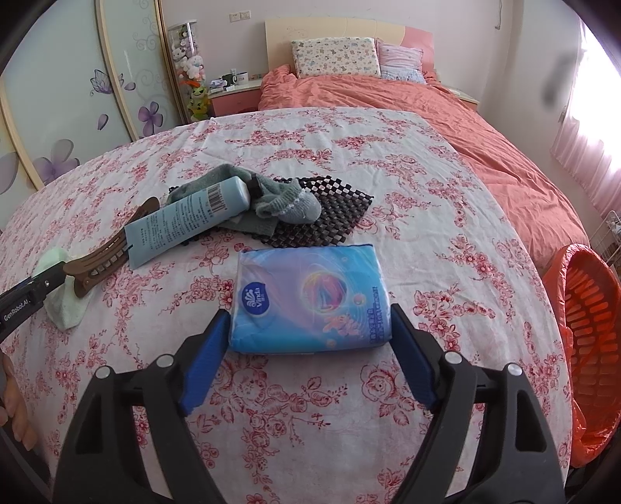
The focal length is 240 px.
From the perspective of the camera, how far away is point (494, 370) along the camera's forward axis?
61 mm

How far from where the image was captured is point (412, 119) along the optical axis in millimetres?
290

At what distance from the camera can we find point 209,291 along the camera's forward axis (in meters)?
0.13

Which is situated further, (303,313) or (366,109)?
(366,109)

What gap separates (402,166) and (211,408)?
0.787 ft

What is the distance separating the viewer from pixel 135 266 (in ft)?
0.47

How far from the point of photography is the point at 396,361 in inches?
4.13

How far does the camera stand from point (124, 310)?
0.12m

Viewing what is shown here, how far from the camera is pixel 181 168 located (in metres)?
0.22

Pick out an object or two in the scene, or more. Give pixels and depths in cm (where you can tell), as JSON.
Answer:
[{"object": "blue tissue pack", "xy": [310, 299], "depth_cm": 10.4}, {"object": "orange liner", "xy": [590, 317]}, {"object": "orange quilt", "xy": [486, 144], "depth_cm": 83.1}, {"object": "black mesh mat", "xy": [330, 217]}]

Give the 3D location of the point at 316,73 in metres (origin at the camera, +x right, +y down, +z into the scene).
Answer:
(0.052, -1.341, 1.402)

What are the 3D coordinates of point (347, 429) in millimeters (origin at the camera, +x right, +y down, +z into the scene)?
(18, 81, 86)

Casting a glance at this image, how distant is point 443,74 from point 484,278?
268.6 centimetres

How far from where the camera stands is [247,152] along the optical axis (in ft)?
0.74

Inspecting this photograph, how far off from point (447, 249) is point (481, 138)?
1.22 meters

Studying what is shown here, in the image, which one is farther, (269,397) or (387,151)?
(387,151)

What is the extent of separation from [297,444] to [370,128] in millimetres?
308

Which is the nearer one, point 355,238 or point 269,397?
point 269,397
